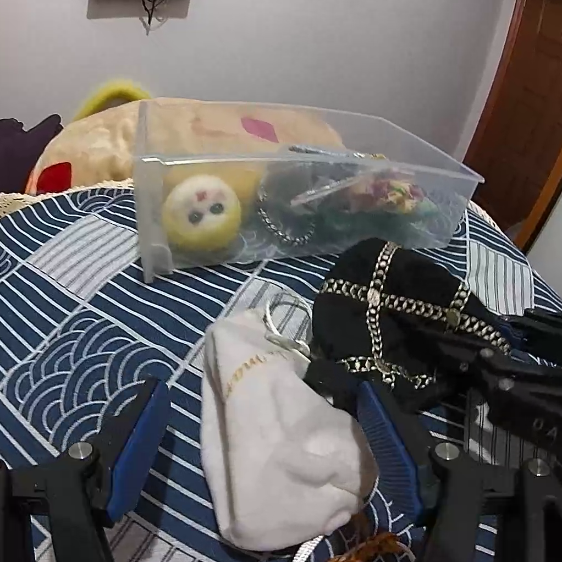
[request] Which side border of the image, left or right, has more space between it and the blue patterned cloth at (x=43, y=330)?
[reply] right
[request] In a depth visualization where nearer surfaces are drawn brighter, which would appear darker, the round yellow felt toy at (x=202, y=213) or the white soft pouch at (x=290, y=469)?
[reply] the round yellow felt toy
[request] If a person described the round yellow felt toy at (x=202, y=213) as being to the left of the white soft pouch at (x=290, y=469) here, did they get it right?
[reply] yes
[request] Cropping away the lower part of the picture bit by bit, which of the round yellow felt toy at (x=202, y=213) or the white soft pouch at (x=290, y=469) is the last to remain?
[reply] the round yellow felt toy
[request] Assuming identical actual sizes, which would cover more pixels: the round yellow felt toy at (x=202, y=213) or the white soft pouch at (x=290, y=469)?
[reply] the white soft pouch
